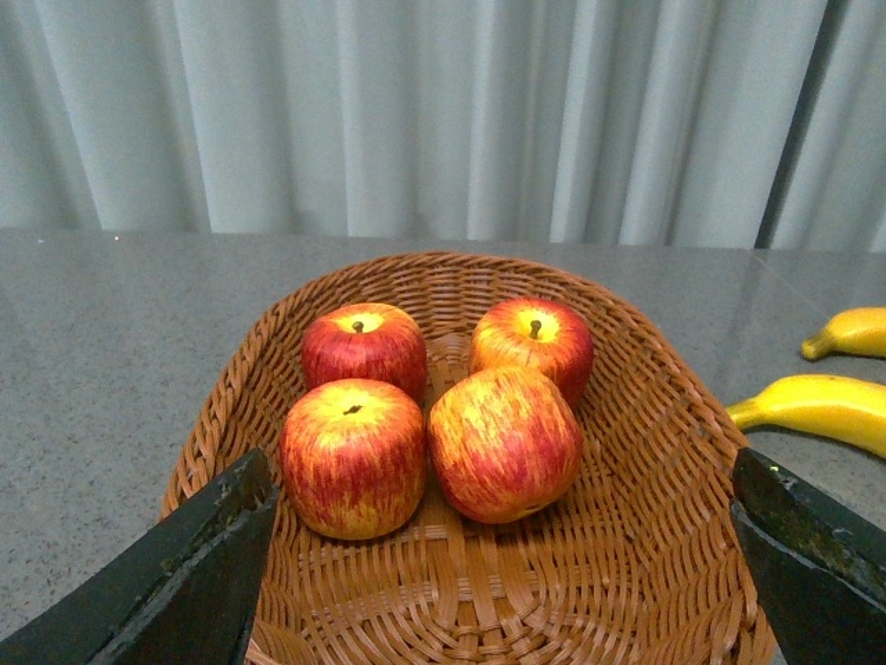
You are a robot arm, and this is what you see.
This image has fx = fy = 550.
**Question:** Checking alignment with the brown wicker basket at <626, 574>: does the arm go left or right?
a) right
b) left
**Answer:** a

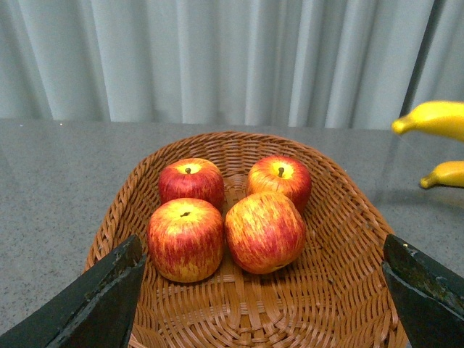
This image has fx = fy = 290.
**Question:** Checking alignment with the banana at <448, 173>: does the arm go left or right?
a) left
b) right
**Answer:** b

